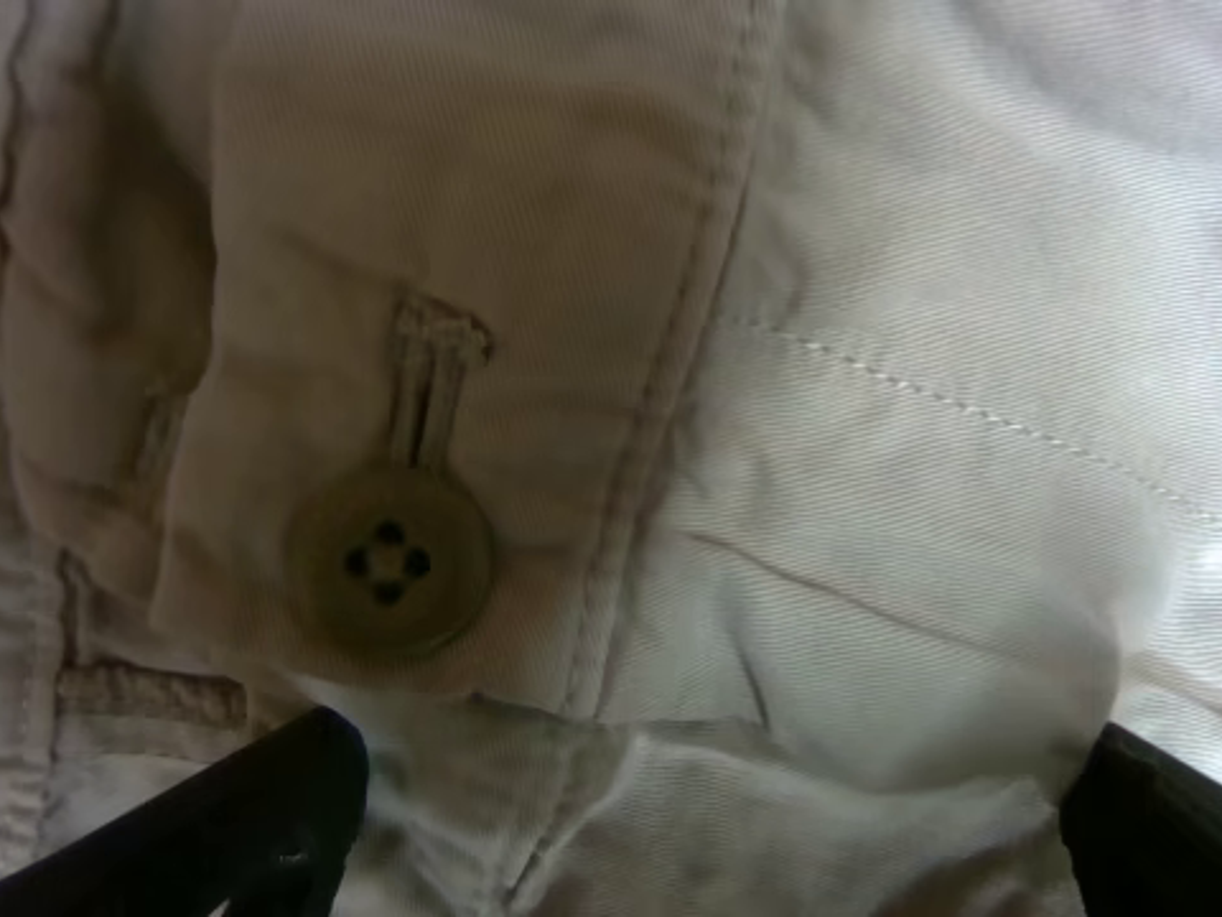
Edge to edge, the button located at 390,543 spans 2.3 centimeters.
